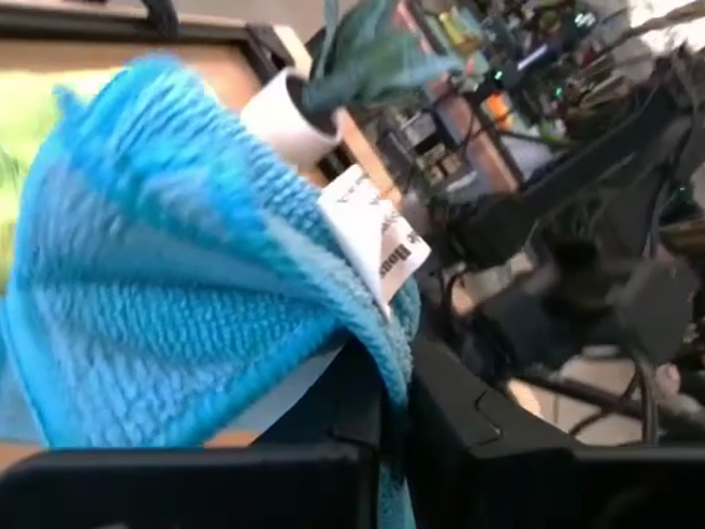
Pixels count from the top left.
Q: is the camera less than 23 cm away from point x=676, y=128
A: No.
Q: Tell me which of point x=38, y=371 and point x=522, y=415 is more distant from the lens.
A: Point x=38, y=371.
Q: point x=426, y=278 further from lens than point x=619, y=312
A: Yes.
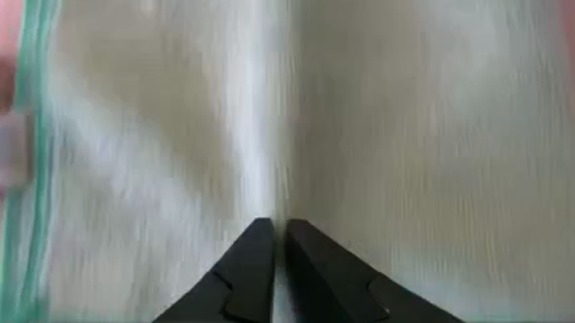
Q: is the camera less than 9 cm away from point x=173, y=105
A: No.
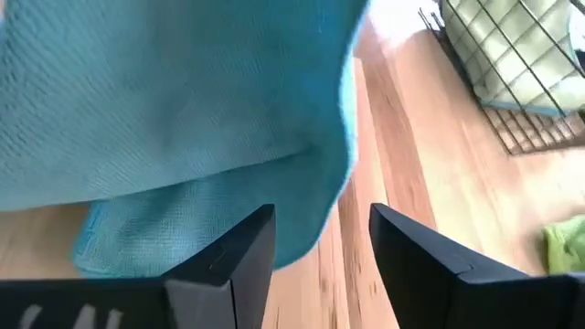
Q: is the camera less than 20 cm away from point x=520, y=224
A: No.
